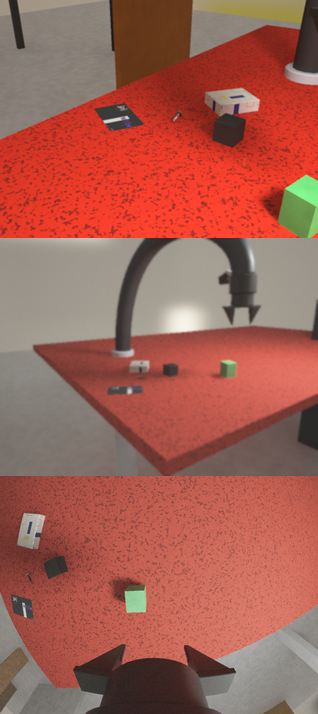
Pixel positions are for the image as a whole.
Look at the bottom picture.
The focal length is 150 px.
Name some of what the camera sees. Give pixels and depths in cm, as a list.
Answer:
- box (30, 530): 20.9 cm
- cube (55, 566): 22.4 cm
- block (135, 598): 23.7 cm
- card (22, 606): 27.2 cm
- bolt (29, 577): 25.0 cm

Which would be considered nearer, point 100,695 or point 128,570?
point 128,570

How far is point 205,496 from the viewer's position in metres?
0.231

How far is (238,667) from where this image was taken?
1.201 meters

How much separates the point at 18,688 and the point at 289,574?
3104 mm

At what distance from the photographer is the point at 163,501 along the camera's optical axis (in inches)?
9.15

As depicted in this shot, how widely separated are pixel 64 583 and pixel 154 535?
201 millimetres

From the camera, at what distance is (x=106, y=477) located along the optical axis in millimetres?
212

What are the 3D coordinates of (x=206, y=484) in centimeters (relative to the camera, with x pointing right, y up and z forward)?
(8.9, 21.0, 22.3)

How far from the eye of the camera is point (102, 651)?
0.312 metres

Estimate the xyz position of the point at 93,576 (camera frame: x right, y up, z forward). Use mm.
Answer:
(-123, 36, 264)

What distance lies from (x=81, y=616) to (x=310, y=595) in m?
0.631

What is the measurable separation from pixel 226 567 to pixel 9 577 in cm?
51.2

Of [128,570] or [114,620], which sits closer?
[128,570]

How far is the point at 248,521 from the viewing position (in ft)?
0.804

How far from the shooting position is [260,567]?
273 millimetres

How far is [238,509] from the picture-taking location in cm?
23.8

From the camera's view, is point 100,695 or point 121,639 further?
point 100,695
